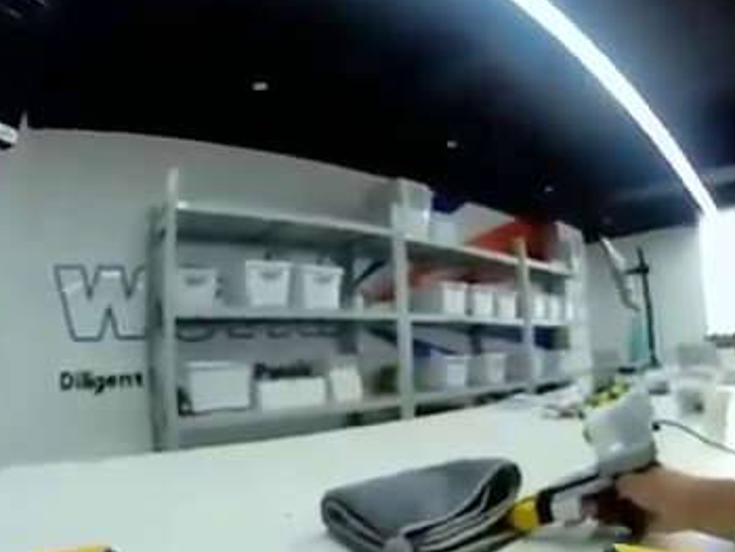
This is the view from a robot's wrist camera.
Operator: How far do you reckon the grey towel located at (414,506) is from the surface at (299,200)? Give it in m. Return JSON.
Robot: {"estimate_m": 3.20}
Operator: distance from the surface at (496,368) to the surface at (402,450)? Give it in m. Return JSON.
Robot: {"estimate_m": 3.02}
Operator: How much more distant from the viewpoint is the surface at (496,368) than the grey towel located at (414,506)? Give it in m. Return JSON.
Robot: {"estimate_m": 3.32}
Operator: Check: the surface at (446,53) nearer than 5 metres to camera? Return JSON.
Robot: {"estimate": true}
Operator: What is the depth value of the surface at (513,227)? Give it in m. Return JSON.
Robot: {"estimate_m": 5.26}
